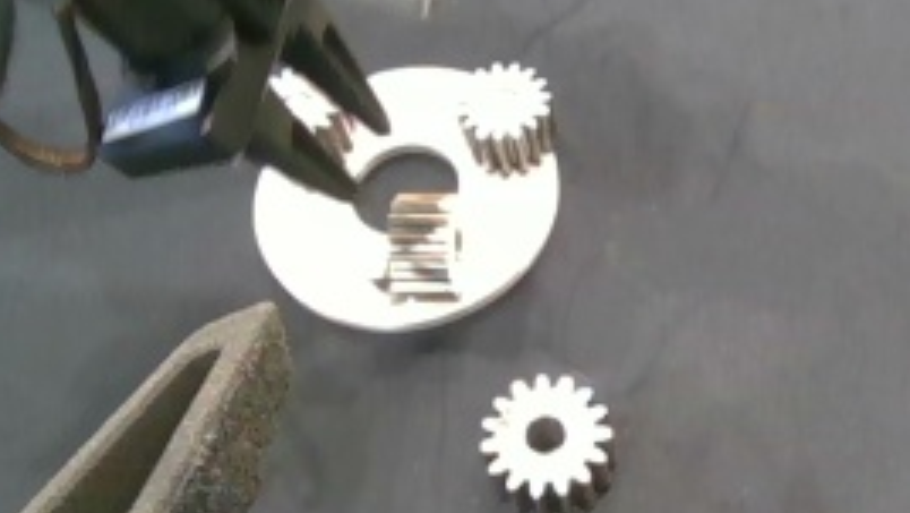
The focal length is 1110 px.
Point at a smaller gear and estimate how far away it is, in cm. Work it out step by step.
Position in the image: (551, 456)
Edges: (539, 512), (556, 381)
Size in the image = sqrt((556 - 539)**2 + (512 - 381)**2) = 132 px
Physical size ~ 5.3 cm
Distance from the camera = focal length * physical size / size in the image = 1110 * 5.3 / 132 = 44.6 cm
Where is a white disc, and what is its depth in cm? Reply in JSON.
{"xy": [327, 253], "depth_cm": 48.4}
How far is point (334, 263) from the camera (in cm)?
48.2
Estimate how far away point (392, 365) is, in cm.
46.8
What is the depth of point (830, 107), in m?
0.507
